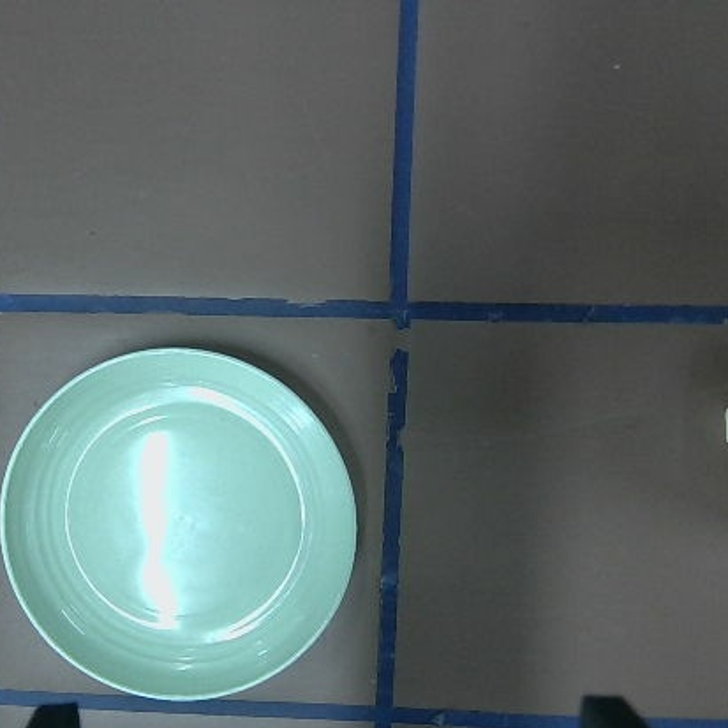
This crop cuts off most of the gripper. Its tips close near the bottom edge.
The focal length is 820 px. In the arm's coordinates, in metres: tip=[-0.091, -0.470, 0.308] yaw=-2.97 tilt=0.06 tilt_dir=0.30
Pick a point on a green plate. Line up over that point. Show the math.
Green plate: pixel (177, 524)
Going straight down, the gripper lands at: (313, 466)
Error right in the picture ≈ -0.080 m
Error up in the picture ≈ -0.035 m
Picture right, in the arm's axes = (cos(yaw), sin(yaw)) = (cos(-2.97), sin(-2.97)) = (-0.985, -0.171)
Picture up, in the arm's axes = (-sin(yaw), cos(yaw)) = (0.171, -0.985)
Move = error right × picture right + error up × picture up = -0.080 × (-0.985, -0.171) + (-0.035) × (0.171, -0.985) = (0.073, 0.048) m
New position = tip + move = (-0.091, -0.470) + (0.073, 0.048) = (-0.018, -0.422) m
Distance to move = √(0.073² + 0.048²) = 0.087 m
Already lined up (within 0.02 m)? 0.087 ≥ 0.02, so no
